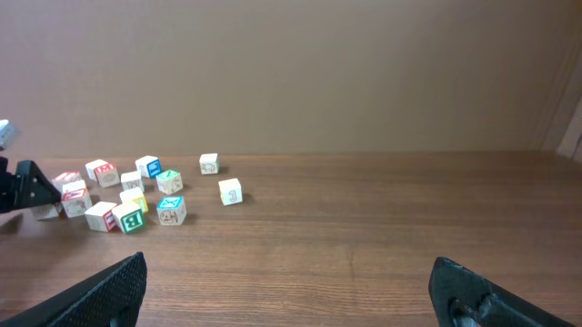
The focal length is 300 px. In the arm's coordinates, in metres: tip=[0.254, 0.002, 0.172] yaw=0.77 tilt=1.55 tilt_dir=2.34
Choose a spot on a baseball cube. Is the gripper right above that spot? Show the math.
Baseball cube: pixel (173, 205)
Going straight down, the gripper lands: below the image
Offset right in the image ≈ -0.165 m
Offset up in the image ≈ 0.274 m
Image right, in the arm's axes = (cos(yaw), sin(yaw)) = (cos(0.77), sin(0.77)) = (0.718, 0.696)
Image up, in the arm's axes = (-sin(yaw), cos(yaw)) = (-0.696, 0.718)
Move = offset right × image right + offset up × image up = -0.165 × (0.718, 0.696) + 0.274 × (-0.696, 0.718) = (-0.309, 0.082) m
Goal = tip + move = (0.254, 0.002) + (-0.309, 0.082) = (-0.055, 0.084) m
Distance to move = √((-0.309)² + 0.082²) = 0.320 m
Lined up (within 0.02 m)? 0.320 ≥ 0.02, so no
